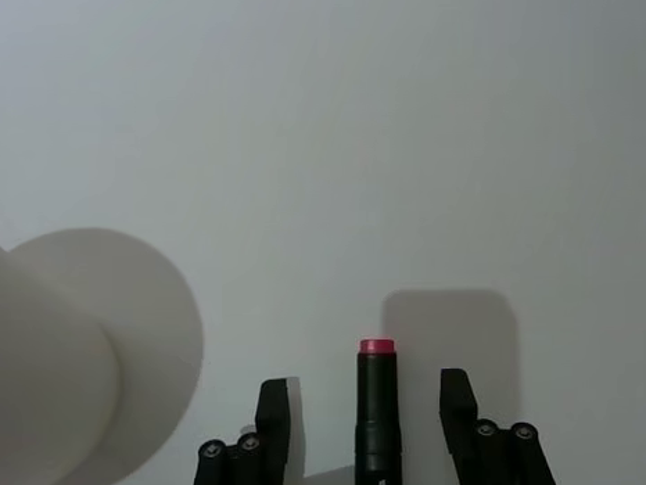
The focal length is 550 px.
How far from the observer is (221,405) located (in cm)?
20.2

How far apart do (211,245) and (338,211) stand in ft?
0.17

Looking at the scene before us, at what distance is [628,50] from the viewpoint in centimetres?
25.0

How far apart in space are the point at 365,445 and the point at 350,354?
3.9cm

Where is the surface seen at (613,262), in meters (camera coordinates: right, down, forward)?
(0.121, 0.008, 0.220)

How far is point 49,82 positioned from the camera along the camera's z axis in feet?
0.79

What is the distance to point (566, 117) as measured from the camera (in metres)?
0.24

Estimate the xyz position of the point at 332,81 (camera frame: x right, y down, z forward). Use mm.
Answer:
(4, -71, 240)

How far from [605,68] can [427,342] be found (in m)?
0.16

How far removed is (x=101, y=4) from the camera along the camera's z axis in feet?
0.83

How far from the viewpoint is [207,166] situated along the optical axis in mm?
227

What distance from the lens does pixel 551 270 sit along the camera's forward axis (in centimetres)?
21.8

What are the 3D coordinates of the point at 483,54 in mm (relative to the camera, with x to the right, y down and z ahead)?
(74, -87, 247)

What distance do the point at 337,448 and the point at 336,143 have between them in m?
0.12

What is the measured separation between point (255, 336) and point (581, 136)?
6.50 inches

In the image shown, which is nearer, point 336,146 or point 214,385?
point 214,385

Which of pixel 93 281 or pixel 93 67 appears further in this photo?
pixel 93 67

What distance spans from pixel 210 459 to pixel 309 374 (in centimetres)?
6.7

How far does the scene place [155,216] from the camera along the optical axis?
0.22 m

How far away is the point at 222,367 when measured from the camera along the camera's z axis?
0.676 ft

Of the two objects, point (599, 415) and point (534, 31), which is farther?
point (534, 31)
